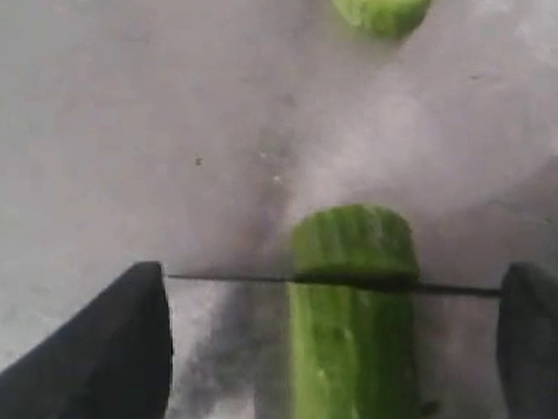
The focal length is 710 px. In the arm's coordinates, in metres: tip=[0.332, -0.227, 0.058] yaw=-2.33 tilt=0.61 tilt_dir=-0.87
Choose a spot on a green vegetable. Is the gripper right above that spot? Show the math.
Green vegetable: pixel (357, 372)
Going straight down, the gripper lands at: (330, 313)
Error right in the image ≈ 0.005 m
Error up in the image ≈ -0.010 m
Image right, in the arm's axes = (cos(yaw), sin(yaw)) = (cos(-2.33), sin(-2.33)) = (-0.688, -0.725)
Image up, in the arm's axes = (-sin(yaw), cos(yaw)) = (0.725, -0.688)
Move = error right * image right + error up * image up = 0.005 * (-0.688, -0.725) + (-0.010) * (0.725, -0.688) = (-0.011, 0.003) m
New position = tip + move = (0.332, -0.227) + (-0.011, 0.003) = (0.321, -0.224) m
Distance to move = sqrt((-0.011)^2 + 0.003^2) = 0.011 m
Lined up (within 0.02 m)? 0.011 < 0.02, so yes
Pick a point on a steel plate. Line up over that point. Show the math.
Steel plate: pixel (84, 100)
Going straight down, the gripper lands at: (330, 313)
Error right in the image ≈ -0.054 m
Error up in the image ≈ 0.047 m
Image right, in the arm's axes = (cos(yaw), sin(yaw)) = (cos(-2.33), sin(-2.33)) = (-0.688, -0.725)
Image up, in the arm's axes = (-sin(yaw), cos(yaw)) = (0.725, -0.688)
Move = error right * image right + error up * image up = -0.054 * (-0.688, -0.725) + 0.047 * (0.725, -0.688) = (0.071, 0.007) m
New position = tip + move = (0.332, -0.227) + (0.071, 0.007) = (0.403, -0.220) m
Distance to move = sqrt(0.071^2 + 0.007^2) = 0.071 m
Already lined up (within 0.02 m)? 0.071 >= 0.02, so no
